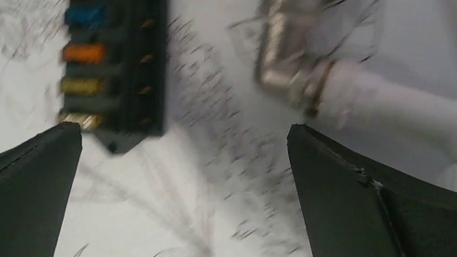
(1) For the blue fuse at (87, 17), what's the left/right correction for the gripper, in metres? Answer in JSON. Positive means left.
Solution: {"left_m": 0.041}
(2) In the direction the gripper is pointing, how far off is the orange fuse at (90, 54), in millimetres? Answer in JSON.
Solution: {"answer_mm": 34}
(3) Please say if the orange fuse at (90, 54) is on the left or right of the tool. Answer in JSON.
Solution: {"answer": "left"}
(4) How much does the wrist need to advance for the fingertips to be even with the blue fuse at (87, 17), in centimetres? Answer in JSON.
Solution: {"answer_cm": 5.0}
